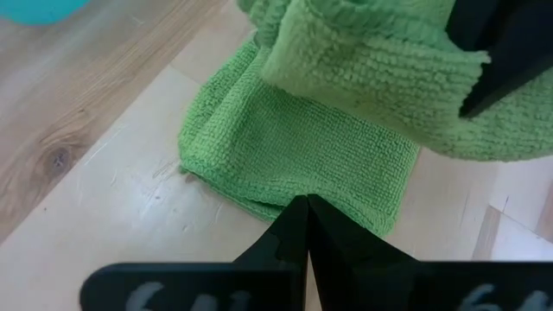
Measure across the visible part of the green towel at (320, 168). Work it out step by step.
True span ≈ 10.3 cm
Edges: (199, 93), (396, 215)
Apparent span = √((396 − 199)² + (215 − 93)²) = 232 px
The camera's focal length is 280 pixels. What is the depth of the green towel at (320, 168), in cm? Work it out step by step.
Distance = focal length × true span / apparent span = 280 × 10.3 / 232 = 12.4 cm
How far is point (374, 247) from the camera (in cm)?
6.4
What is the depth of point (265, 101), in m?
0.122
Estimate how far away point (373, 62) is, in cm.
6.5
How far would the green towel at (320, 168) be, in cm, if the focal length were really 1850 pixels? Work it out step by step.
Distance = focal length × true span / apparent span = 1850 × 10.3 / 232 = 82.1 cm
